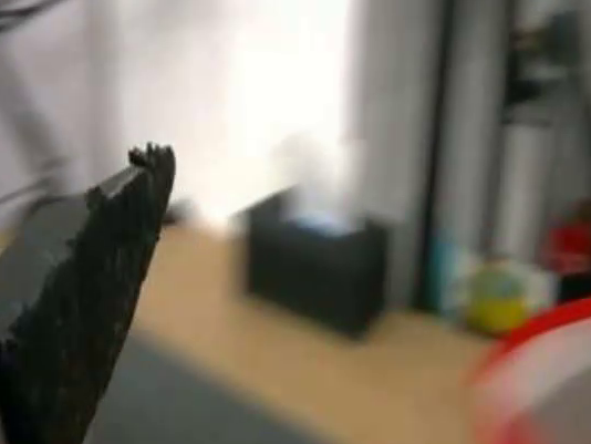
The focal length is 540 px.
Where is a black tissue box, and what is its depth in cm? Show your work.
Pixel: (328, 278)
Edges: (247, 240), (384, 286)
Apparent span = √((384 − 247)² + (286 − 240)²) = 145 px
Real span ≈ 19.9 cm
Depth = focal length × real span / apparent span = 540 × 19.9 / 145 = 74.1 cm
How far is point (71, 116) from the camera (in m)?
1.009
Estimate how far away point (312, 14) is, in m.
0.795
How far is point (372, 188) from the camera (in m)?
0.914
